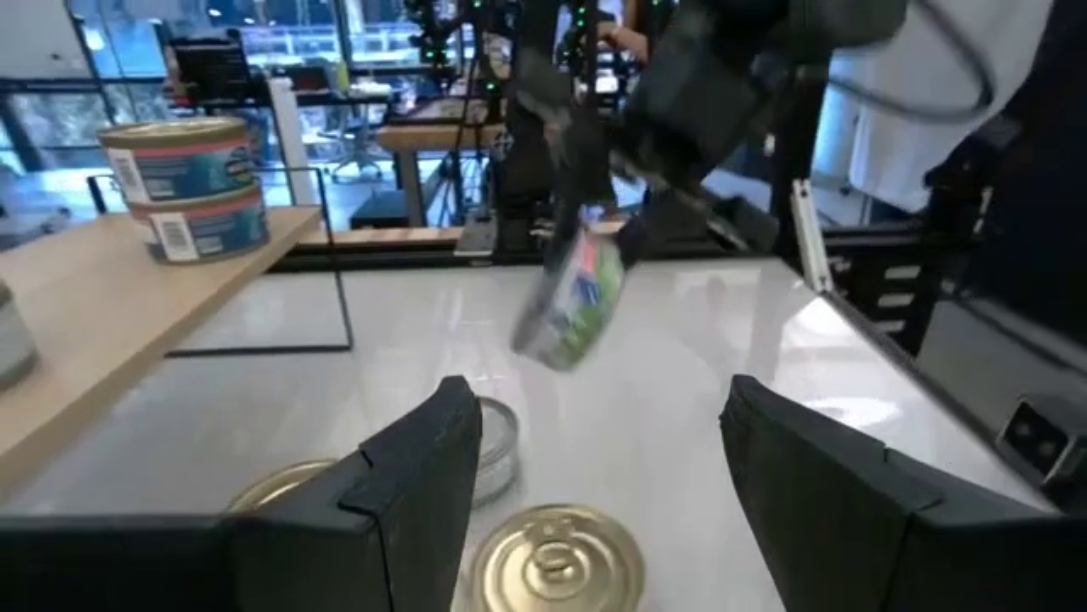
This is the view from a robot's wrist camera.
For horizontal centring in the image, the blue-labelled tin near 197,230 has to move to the right.
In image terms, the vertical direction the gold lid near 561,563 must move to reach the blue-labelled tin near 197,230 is up.
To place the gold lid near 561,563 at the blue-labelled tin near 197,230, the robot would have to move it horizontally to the left in the image.
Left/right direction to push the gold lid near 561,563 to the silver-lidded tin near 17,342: left.
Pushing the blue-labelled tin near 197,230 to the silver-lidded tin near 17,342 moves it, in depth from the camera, closer
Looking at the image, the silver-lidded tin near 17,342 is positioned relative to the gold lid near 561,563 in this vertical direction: up.
